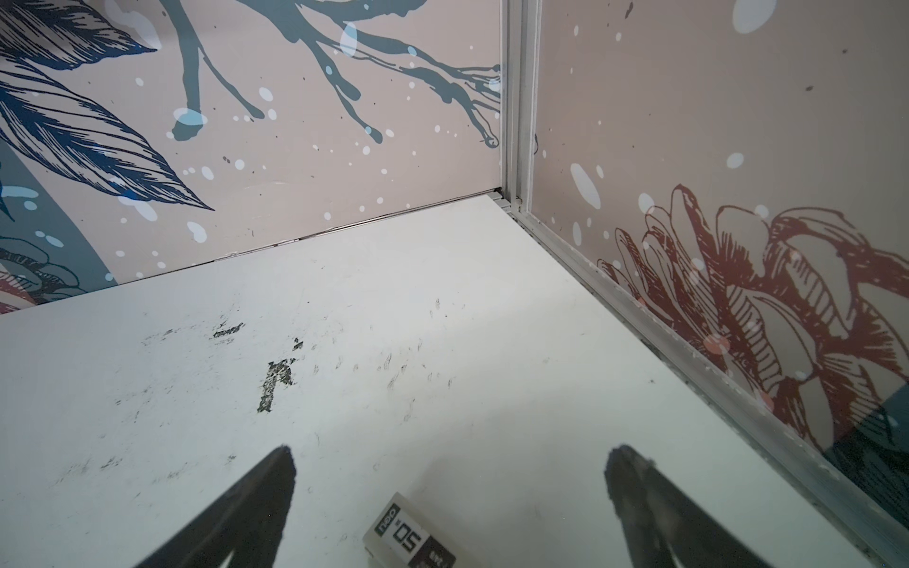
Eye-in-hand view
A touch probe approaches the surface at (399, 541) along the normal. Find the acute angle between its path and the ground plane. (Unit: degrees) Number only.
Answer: 74
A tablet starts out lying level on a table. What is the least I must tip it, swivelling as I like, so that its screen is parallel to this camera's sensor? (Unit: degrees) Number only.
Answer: 52
